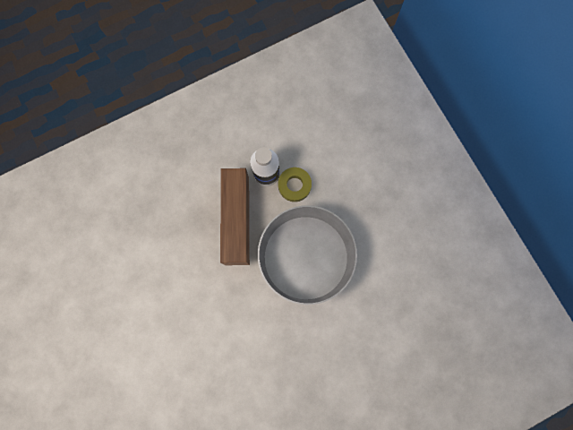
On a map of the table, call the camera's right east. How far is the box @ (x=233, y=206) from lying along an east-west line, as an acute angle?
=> roughly 89 degrees
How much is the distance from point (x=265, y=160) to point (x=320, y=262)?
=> roughly 22.9 cm
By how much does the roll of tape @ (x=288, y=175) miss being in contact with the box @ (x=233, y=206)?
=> roughly 5.9 cm
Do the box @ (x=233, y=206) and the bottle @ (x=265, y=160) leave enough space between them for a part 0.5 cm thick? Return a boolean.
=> true
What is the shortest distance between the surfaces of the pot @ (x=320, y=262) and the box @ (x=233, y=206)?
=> roughly 2.1 cm
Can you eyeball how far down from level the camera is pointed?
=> roughly 80 degrees
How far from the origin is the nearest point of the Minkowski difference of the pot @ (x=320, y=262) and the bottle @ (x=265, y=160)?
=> roughly 7.1 cm
